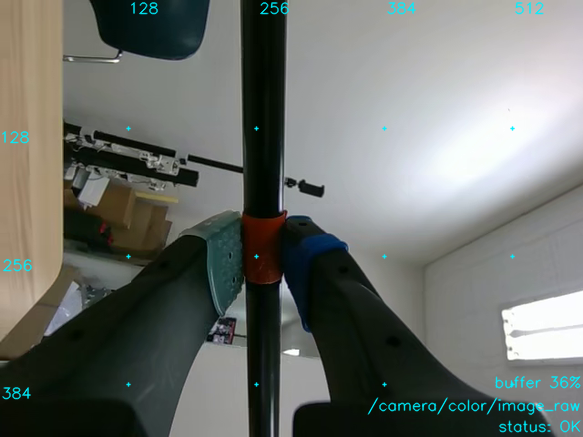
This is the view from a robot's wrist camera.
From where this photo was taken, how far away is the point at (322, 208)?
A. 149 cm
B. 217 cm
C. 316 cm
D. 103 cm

B

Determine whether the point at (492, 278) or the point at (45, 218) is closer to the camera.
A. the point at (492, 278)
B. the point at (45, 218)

B

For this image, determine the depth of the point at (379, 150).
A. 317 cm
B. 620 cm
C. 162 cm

C

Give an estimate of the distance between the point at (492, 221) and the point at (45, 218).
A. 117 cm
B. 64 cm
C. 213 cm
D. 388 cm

C

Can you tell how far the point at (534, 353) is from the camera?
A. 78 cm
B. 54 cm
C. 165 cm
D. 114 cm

C

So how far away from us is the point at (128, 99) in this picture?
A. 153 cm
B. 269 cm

A

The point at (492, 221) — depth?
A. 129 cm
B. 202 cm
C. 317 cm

B

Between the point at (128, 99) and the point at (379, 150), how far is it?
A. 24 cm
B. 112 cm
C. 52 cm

B

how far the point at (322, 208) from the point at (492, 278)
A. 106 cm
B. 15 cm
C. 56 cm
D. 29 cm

A

